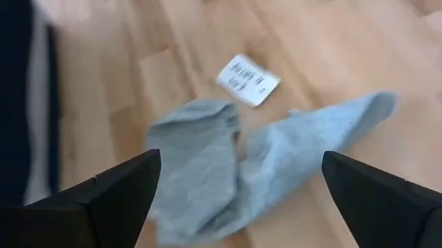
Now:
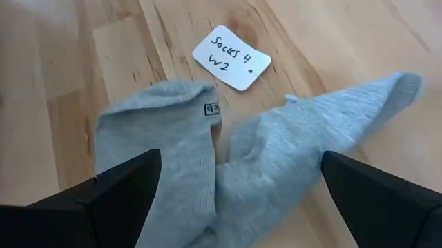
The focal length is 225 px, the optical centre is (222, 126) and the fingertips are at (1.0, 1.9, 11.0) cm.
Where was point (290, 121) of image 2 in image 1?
[291, 130]
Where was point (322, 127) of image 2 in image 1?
[316, 133]
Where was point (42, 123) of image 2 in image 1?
[105, 131]
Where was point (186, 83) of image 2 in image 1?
[212, 101]
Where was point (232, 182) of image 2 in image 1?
[249, 174]
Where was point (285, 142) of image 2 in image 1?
[287, 145]
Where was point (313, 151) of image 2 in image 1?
[309, 151]
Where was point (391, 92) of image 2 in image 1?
[370, 106]
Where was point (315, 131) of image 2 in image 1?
[311, 136]
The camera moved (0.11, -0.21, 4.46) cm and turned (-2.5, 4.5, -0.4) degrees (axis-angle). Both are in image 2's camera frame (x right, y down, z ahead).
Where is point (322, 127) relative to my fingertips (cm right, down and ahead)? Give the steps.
Match in image 1: (316, 133)
Lens distortion: small
With the camera's turn undone = (316, 133) rotated by (2.5, -4.5, 0.4) degrees = (296, 124)
Parallax in x = 296 - 322 = -26 px
Pixels from centre = 296 - 222 = 74 px
Depth = (focal length · move right - pixels from centre · move ahead) / parallax = (225 · 0.11 - 74 · 4.46) / (-26) = (24.75 - 330.04) / (-26) = -305.29 / (-26) = 11.7 cm
Right of the camera = (x - centre x) · depth / focal length = (322 - 222) · 11.7 / 225 = 5.2 cm
Down from the camera = (y - centre y) · depth / focal length = (127 - 126) · 11.7 / 225 = 0.1 cm
From the fingertips = (right, down, depth) - fingertips = (5.2, 0.1, 11.7) - (1.0, 1.9, 11.0) = (4.2, -1.8, 0.7) cm
Between the fingers? maybe
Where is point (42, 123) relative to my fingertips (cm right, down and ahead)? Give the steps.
Match in image 1: (105, 131)
Lens distortion: small
With the camera's turn undone = (105, 131) rotated by (2.5, -4.5, 0.4) degrees = (82, 120)
Parallax in x = 82 - 42 = 40 px
Pixels from centre = 82 - 222 = -140 px
Depth = (focal length · move right - pixels from centre · move ahead) / parallax = (225 · 0.11 - (-140) · 4.46) / 40 = (24.75 - (-624.4)) / 40 = 649.15 / 40 = 16.2 cm
Right of the camera ≈ -13.2 cm
Down from the camera ≈ -0.2 cm
From the fingertips = (right, down, depth) - fingertips = (-13.2, -0.2, 16.2) - (1.0, 1.9, 11.0) = (-14.2, -2.1, 5.2) cm
Between the fingers? no
